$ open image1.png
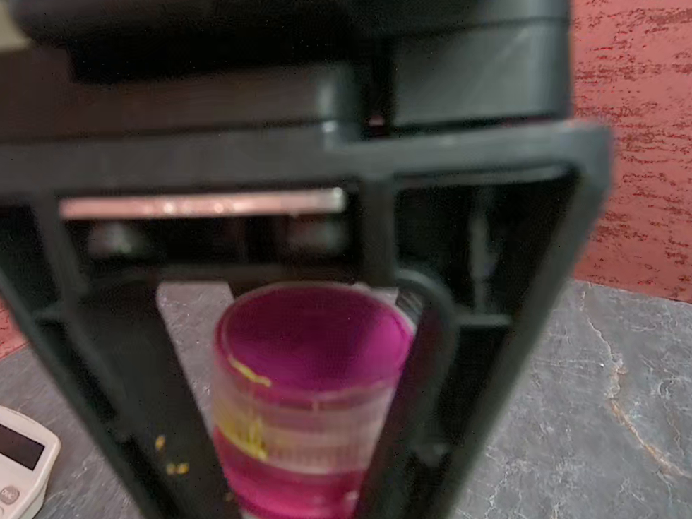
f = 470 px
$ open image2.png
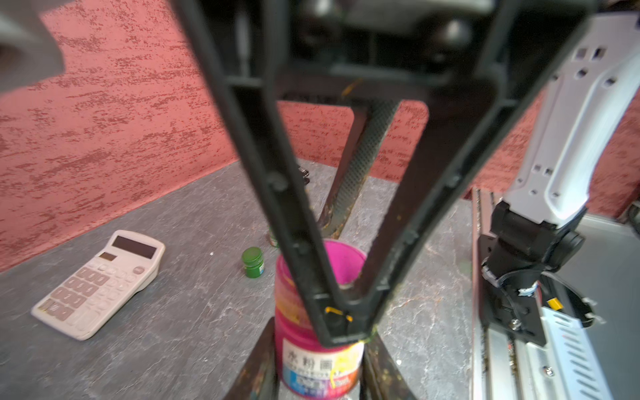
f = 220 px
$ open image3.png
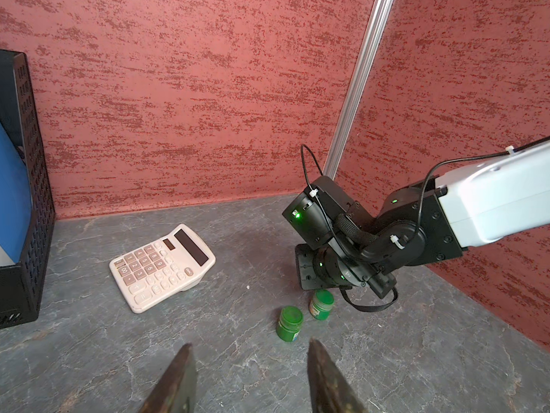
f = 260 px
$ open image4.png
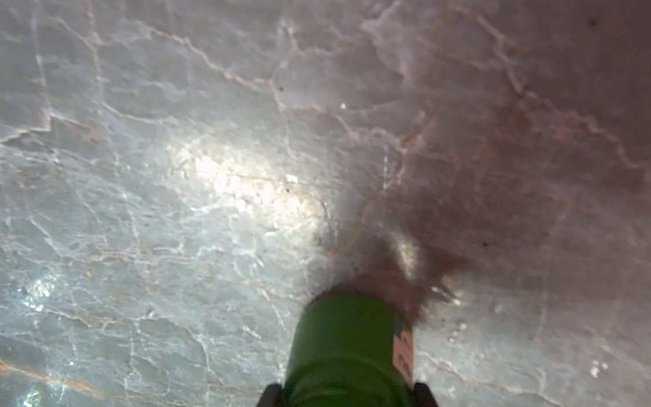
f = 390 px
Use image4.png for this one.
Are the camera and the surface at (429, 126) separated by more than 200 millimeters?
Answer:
No
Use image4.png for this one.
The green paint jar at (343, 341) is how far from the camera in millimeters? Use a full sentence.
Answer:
From the lens, the green paint jar at (343, 341) is about 93 millimeters away.
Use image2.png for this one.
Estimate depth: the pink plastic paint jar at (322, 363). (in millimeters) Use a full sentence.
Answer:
From where the picture was taken, the pink plastic paint jar at (322, 363) is about 65 millimeters away.
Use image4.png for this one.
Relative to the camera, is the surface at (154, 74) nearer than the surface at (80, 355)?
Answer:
Yes
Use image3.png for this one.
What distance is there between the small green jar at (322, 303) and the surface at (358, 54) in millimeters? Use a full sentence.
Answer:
The vector from the small green jar at (322, 303) to the surface at (358, 54) has a length of 686 millimeters.
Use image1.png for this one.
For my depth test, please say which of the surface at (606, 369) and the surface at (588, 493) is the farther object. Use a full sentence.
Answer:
Between the surface at (606, 369) and the surface at (588, 493), the object deeper in the scene is the surface at (606, 369).
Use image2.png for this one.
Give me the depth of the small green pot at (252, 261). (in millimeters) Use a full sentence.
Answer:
From the look of it, the small green pot at (252, 261) is 365 millimeters from the camera.
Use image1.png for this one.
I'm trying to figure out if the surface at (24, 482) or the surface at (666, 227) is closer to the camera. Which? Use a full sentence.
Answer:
Comparing the surface at (24, 482) with the surface at (666, 227), the nearer to the camera is the surface at (24, 482).
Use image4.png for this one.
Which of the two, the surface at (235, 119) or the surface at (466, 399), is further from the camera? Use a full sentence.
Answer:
Comparing the surface at (466, 399) and the surface at (235, 119), the more distant object is the surface at (466, 399).
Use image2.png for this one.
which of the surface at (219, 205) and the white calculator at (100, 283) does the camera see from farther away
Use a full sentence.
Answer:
Of the two, the surface at (219, 205) and the white calculator at (100, 283), the farther is the surface at (219, 205).
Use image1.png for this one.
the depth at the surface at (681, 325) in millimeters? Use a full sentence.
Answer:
The surface at (681, 325) sits 541 millimeters from the camera.
